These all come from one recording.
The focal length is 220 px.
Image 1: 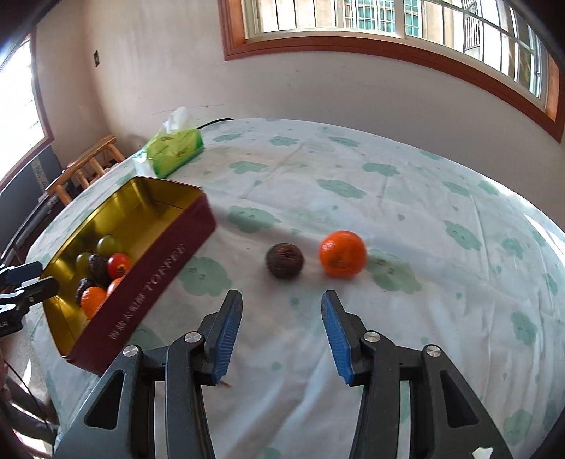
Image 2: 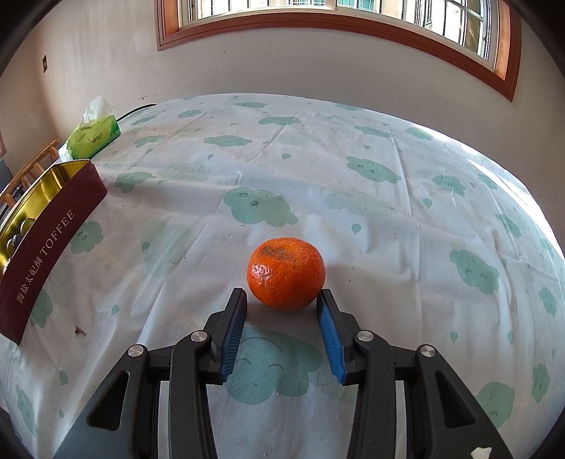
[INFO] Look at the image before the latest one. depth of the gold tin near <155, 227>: 26.5 cm
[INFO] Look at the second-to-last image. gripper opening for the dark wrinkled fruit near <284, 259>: 3.6 cm
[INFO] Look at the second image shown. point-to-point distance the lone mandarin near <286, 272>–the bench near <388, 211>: 12.0 cm
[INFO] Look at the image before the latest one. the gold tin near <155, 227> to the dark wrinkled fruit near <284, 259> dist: 19.5 cm
